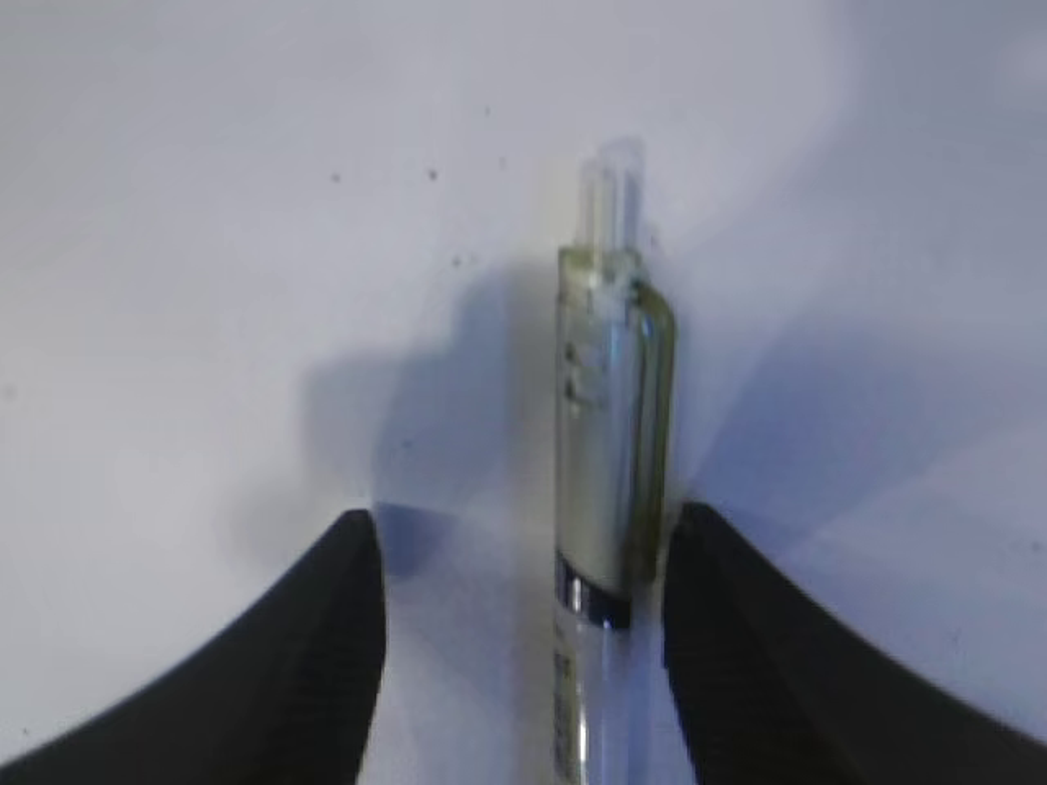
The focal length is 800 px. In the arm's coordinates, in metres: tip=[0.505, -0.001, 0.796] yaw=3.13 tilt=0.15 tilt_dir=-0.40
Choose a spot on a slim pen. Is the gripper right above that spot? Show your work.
Slim pen: at (609, 493)
Going straight down, the gripper lands at: (520, 525)
Gap right in the image ≈ 0.013 m
Gap up in the image ≈ 0.011 m
Image right, in the arm's axes = (cos(yaw), sin(yaw)) = (cos(3.13), sin(3.13)) = (-1.000, 0.012)
Image up, in the arm's axes = (-sin(yaw), cos(yaw)) = (-0.012, -1.000)
Move = gap right · image right + gap up · image up = 0.013 · (-1.000, 0.012) + 0.011 · (-0.012, -1.000) = (-0.013, -0.011) m
New position = tip + move = (0.505, -0.001) + (-0.013, -0.011) = (0.492, -0.012) m
Distance to move = √((-0.013)² + (-0.011)²) = 0.017 m
Lined up (within 0.02 m)? 0.017 < 0.02, so yes
